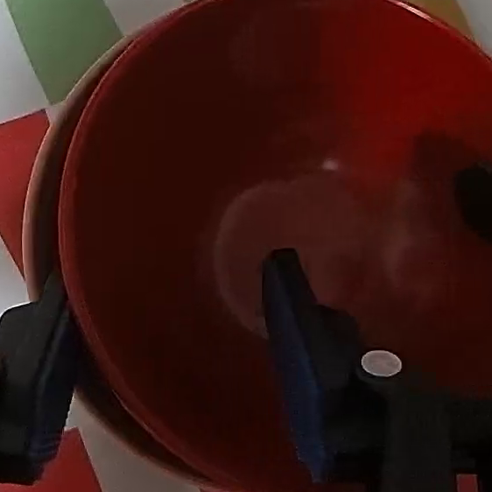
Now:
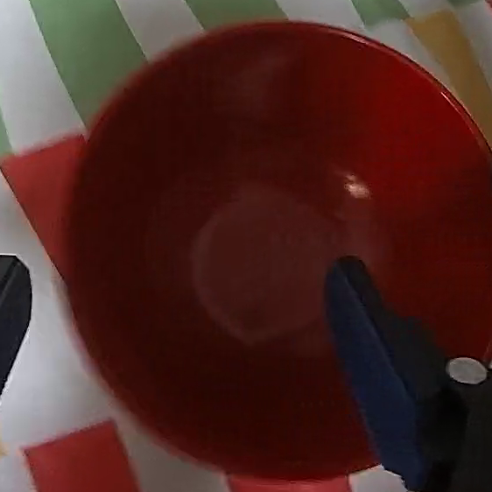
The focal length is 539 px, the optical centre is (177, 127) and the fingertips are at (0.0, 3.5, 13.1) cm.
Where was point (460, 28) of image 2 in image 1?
[458, 7]
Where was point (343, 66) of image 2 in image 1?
[362, 26]
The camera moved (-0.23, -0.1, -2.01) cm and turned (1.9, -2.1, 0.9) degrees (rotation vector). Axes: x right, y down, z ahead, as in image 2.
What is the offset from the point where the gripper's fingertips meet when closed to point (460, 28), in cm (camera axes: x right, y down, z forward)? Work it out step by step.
Match in image 1: (458, 7)
Lens distortion: large, but it has little effect on this depth
With the camera's turn undone = (458, 7) rotated by (-1.9, 2.1, -0.9) degrees = (480, 19)
Parallax in x = 480 - 460 = 20 px
Pixels from centre = 480 - 177 = 303 px
Depth = (focal length × move right - pixels from centre × move ahead) / parallax = (539 × (-0.23) - 303 × (-2.01)) / 20 = (-123.97 - (-609.03)) / 20 = 485.06 / 20 = 24.3 cm
Right of the camera ≈ 14.4 cm
Down from the camera ≈ -5.0 cm
From the fingertips = (right, down, depth) - fingertips = (14.4, -5.0, 24.3) - (0.0, 3.5, 13.1) = (14.4, -8.5, 11.2) cm
Would the fingertips close on that exact spot? no
